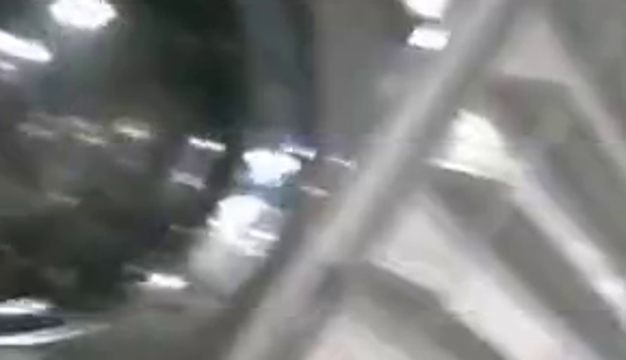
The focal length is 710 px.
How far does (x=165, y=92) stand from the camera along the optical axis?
82.9 centimetres

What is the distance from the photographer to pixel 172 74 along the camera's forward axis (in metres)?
0.827

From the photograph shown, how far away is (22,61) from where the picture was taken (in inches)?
30.15

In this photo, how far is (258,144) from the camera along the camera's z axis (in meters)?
0.861

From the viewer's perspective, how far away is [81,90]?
0.797m

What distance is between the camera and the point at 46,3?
0.757 meters
